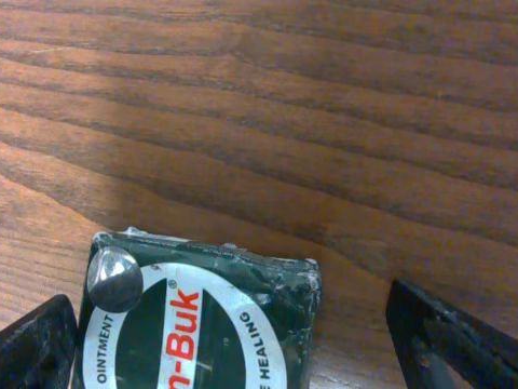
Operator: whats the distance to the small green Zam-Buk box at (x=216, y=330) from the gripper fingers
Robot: 0.010m
